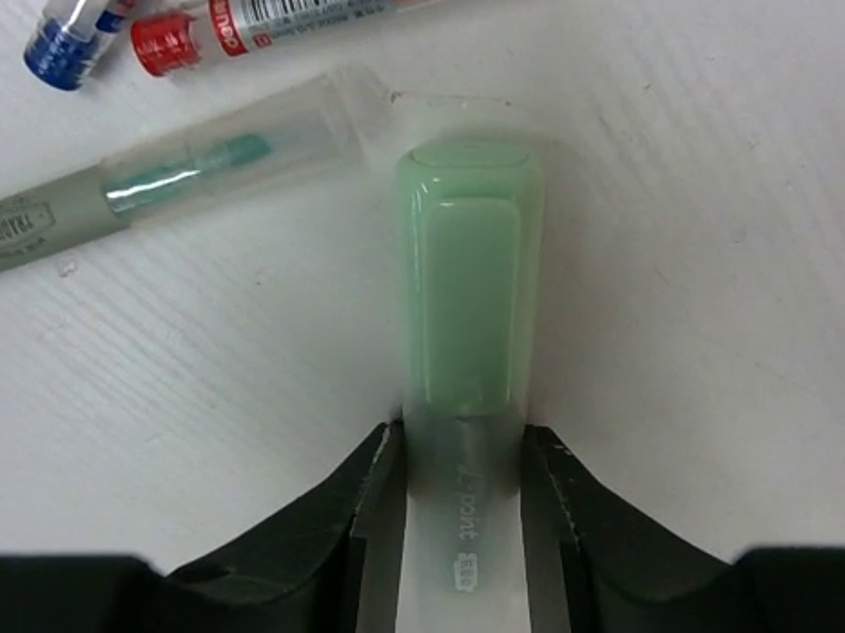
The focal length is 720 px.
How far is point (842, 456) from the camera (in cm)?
15.3
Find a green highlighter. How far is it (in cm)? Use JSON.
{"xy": [470, 193], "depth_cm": 10.6}
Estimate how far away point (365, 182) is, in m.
0.117
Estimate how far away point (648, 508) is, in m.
0.161
